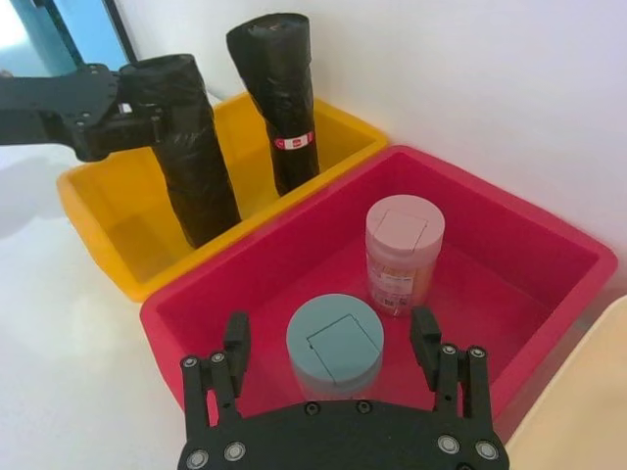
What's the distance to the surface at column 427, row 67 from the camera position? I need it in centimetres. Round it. 28cm
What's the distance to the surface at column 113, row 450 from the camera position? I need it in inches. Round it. 10in
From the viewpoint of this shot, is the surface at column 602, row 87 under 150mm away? No
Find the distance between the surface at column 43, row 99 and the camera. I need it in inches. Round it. 9in
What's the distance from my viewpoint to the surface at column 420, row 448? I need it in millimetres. 96mm
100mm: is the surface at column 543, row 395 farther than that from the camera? Yes
